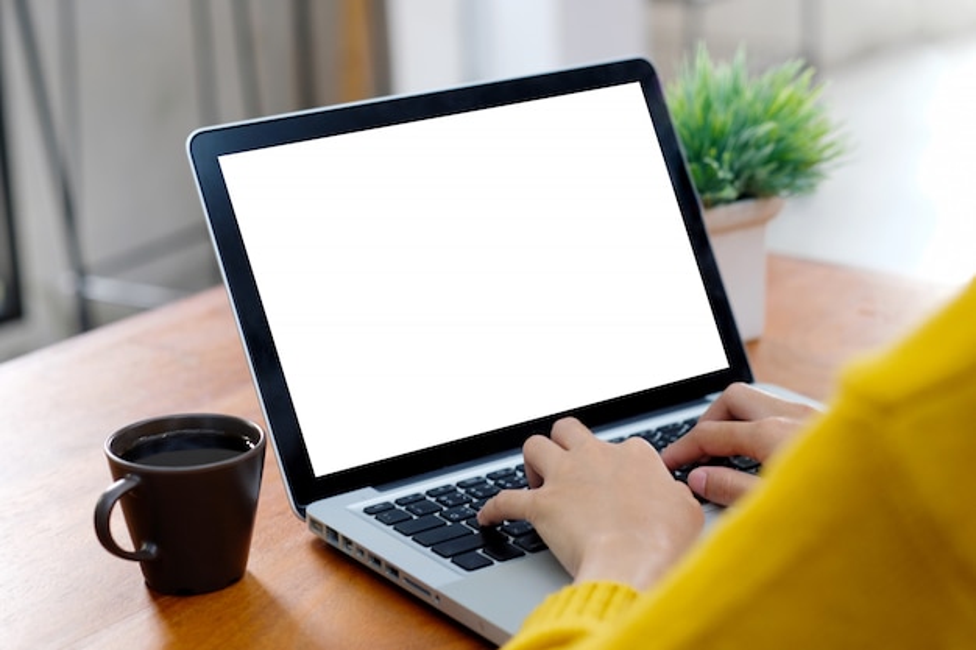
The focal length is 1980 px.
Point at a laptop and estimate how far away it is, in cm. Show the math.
Location: (463, 307)
Edges: (332, 546), (599, 64)
Size in the image = sqrt((599 - 332)^2 + (546 - 64)^2) = 551 px
Actual size ≈ 30.6 cm
Distance = focal length * actual size / size in the image = 1980 * 30.6 / 551 = 110.0 cm
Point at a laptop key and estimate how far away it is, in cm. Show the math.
Location: (440, 535)
Edges: (413, 540), (470, 530)
Size in the image = sqrt((470 - 413)^2 + (540 - 530)^2) = 58 px
Actual size ≈ 2.9 cm
Distance = focal length * actual size / size in the image = 1980 * 2.9 / 58 = 99.0 cm
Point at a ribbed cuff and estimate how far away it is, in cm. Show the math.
Location: (582, 607)
Edges: (523, 625), (636, 593)
Size in the image = sqrt((636 - 523)^2 + (625 - 593)^2) = 117 px
Actual size ≈ 5.0 cm
Distance = focal length * actual size / size in the image = 1980 * 5.0 / 117 = 84.6 cm
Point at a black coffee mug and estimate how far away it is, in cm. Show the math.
Location: (184, 498)
Edges: (176, 593), (192, 413)
Size in the image = sqrt((192 - 176)^2 + (593 - 413)^2) = 181 px
Actual size ≈ 8.8 cm
Distance = focal length * actual size / size in the image = 1980 * 8.8 / 181 = 96.3 cm
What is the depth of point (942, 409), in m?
0.610
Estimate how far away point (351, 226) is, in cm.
108.0
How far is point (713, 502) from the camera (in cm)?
101.7
